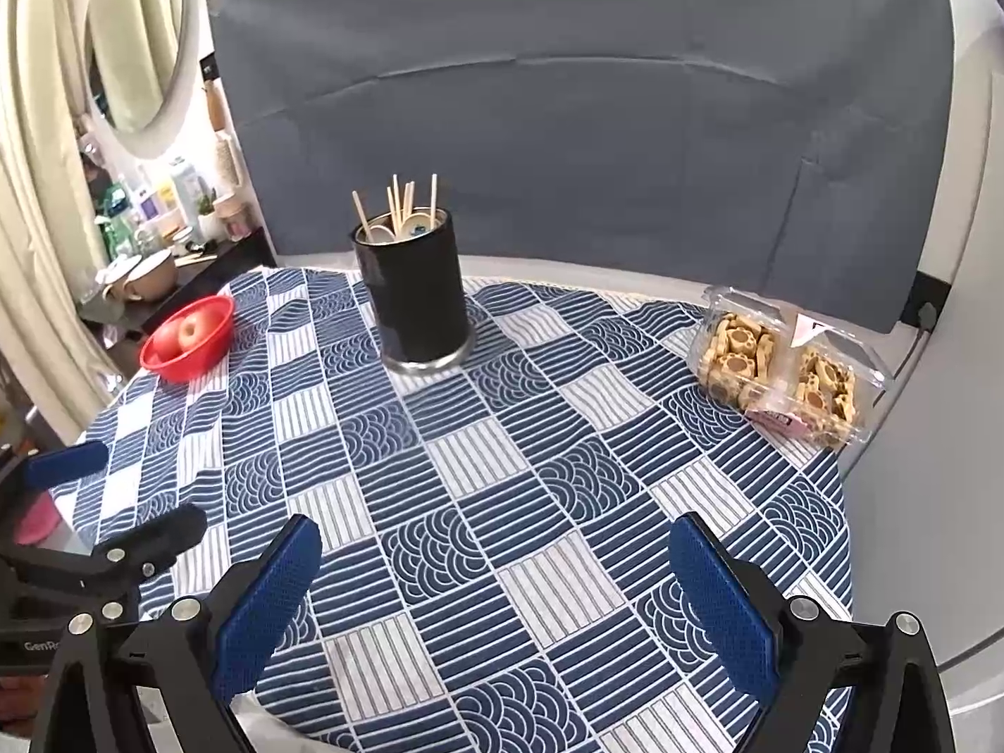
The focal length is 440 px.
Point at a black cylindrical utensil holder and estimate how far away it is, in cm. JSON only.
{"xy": [413, 282], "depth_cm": 41.5}
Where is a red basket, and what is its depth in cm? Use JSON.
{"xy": [182, 368], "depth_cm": 50.1}
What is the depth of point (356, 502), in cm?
37.2
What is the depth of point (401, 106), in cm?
52.0
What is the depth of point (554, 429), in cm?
41.3
